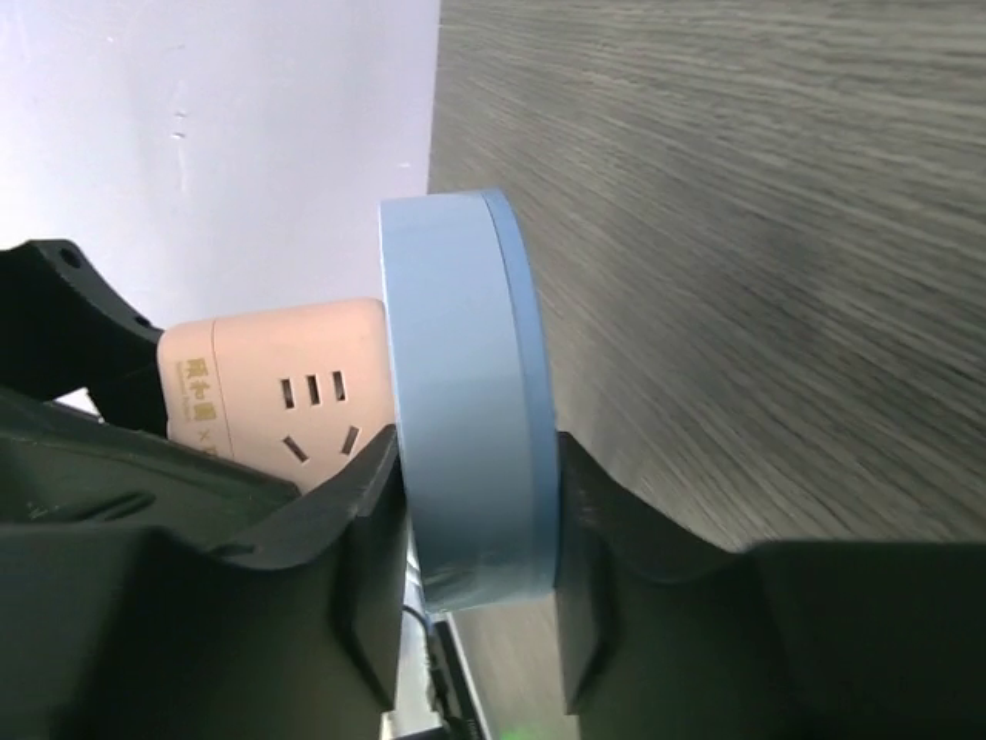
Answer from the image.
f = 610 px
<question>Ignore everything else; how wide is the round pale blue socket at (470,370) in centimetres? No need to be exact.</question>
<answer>~3 centimeters</answer>
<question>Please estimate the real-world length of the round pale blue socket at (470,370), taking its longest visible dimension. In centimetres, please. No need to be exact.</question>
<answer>~9 centimeters</answer>
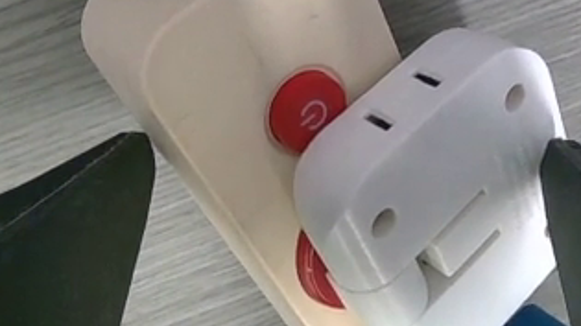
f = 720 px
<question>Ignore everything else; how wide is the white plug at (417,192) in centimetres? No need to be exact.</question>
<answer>~6 centimeters</answer>
